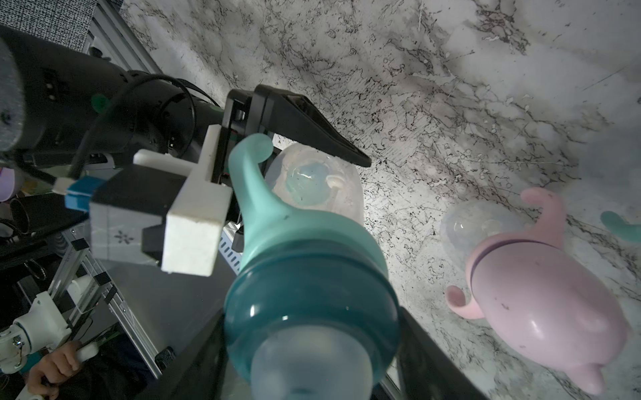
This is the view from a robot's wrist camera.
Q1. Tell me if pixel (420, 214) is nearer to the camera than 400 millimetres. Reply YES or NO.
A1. YES

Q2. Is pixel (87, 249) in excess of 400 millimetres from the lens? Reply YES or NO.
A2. YES

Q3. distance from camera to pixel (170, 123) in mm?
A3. Approximately 186 millimetres

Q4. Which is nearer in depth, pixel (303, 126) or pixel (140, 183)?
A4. Pixel (140, 183)

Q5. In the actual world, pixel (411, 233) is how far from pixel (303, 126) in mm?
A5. Approximately 243 millimetres

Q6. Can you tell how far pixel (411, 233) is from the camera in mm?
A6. Approximately 320 millimetres

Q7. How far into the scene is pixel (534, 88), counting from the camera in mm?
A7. Approximately 249 millimetres

